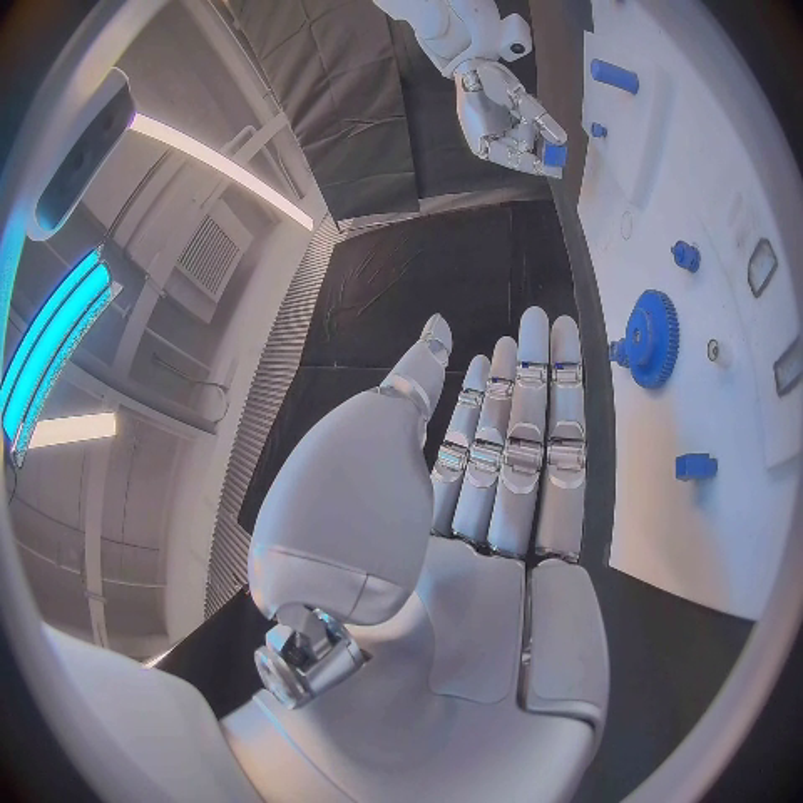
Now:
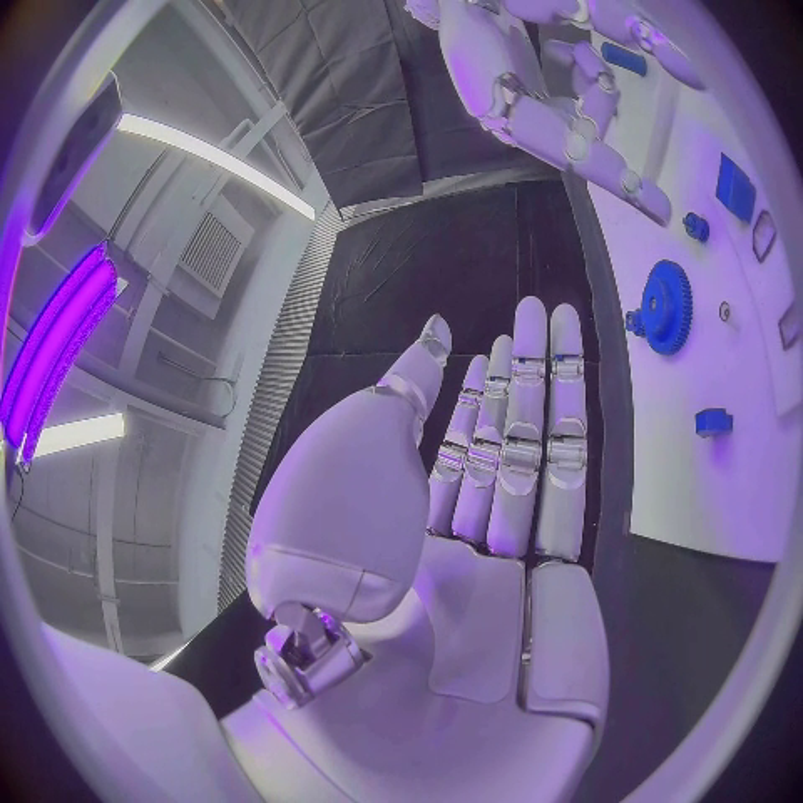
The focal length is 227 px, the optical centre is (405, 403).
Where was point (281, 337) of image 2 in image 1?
[275, 345]
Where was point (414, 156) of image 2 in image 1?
[411, 173]
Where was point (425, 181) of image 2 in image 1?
[422, 198]
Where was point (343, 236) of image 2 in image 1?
[340, 248]
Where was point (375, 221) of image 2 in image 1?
[372, 235]
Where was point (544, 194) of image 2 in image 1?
[538, 215]
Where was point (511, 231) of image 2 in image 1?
[504, 250]
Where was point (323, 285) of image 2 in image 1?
[318, 296]
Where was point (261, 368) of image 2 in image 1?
[255, 376]
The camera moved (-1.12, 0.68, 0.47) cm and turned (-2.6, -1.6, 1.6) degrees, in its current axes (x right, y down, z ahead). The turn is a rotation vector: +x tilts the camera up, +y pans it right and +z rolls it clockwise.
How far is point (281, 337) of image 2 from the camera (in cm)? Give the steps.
Match in image 1: (275, 345)
Lens distortion: too large to triangulate
Depth ≈ 137.0 cm
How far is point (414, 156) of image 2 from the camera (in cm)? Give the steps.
Match in image 1: (411, 173)
Lens distortion: small
With the camera's turn undone = (411, 173) rotated by (2.6, 1.6, -1.6) degrees = (411, 151)
Disparity in y = 151 - 156 = -5 px, too small to triangulate
Depth ≈ 92.0 cm
